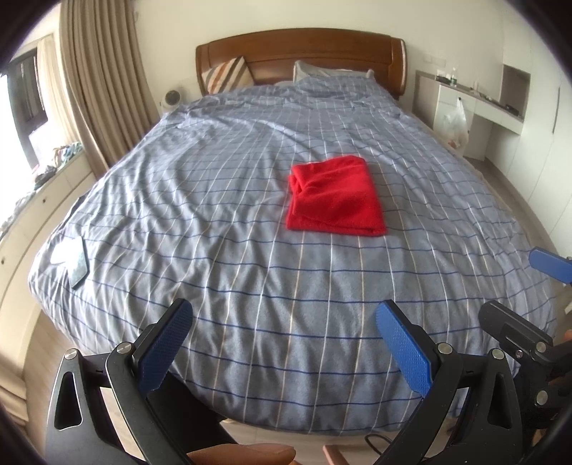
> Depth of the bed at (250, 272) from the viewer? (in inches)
13.3 in.
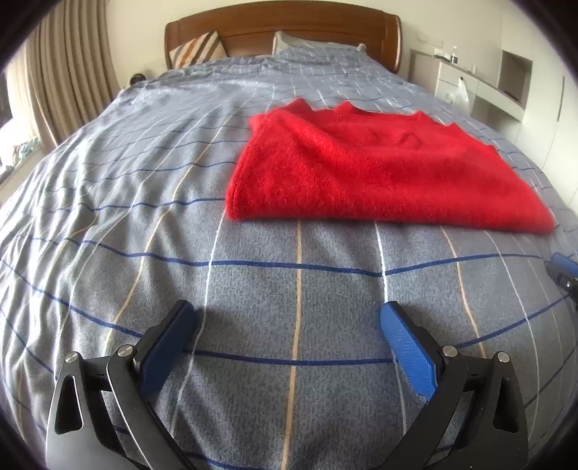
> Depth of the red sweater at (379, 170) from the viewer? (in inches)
5.4 in.
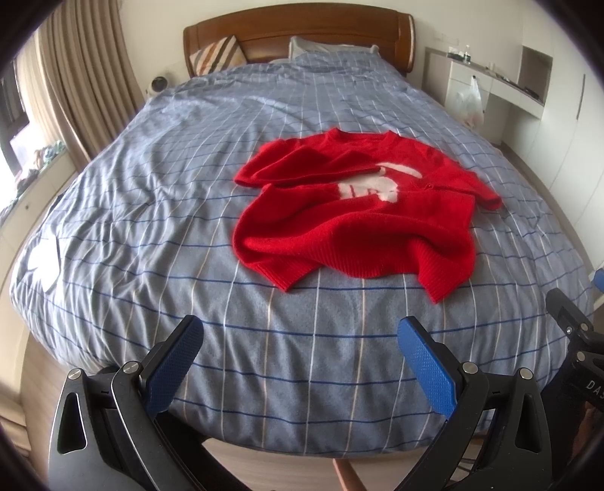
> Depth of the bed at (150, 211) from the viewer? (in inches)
14.1 in.
